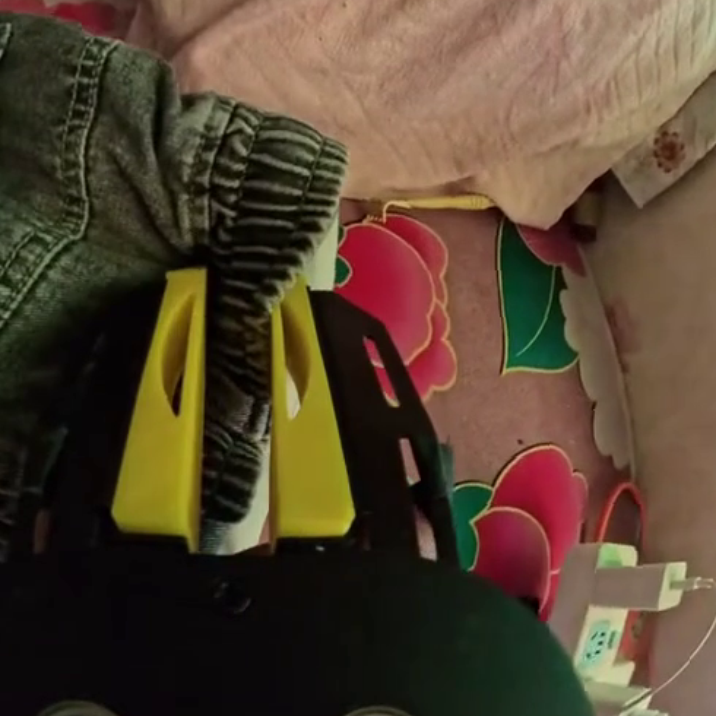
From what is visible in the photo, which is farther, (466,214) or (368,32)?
(466,214)

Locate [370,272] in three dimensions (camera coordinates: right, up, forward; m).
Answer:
(0.013, 0.075, 0.368)

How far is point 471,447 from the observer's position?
0.365 meters

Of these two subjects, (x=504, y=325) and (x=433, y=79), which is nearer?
(x=433, y=79)

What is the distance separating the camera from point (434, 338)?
37.9 cm

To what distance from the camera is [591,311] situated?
504mm

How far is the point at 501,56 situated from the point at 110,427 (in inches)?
14.77

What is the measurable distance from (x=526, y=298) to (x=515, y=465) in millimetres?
180

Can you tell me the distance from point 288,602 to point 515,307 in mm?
436

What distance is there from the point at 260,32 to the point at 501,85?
212 mm

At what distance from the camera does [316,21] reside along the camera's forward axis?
23.6cm

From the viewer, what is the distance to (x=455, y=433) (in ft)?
1.185

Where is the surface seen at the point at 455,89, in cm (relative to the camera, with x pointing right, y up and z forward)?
(9.7, 21.8, 30.6)

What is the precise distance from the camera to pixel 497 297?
43.2 centimetres

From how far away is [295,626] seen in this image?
0.159ft

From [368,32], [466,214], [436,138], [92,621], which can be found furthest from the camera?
[466,214]

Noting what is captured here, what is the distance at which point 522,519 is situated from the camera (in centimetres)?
36.7

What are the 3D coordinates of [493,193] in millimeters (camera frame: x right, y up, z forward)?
(158, 171, 432)

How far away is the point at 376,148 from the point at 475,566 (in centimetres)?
37.1

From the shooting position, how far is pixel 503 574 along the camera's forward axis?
1.110 feet

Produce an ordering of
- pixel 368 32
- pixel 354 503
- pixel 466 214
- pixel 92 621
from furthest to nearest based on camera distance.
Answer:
1. pixel 466 214
2. pixel 368 32
3. pixel 354 503
4. pixel 92 621

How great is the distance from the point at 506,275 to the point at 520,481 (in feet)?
0.696

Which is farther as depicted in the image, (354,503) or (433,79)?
(433,79)
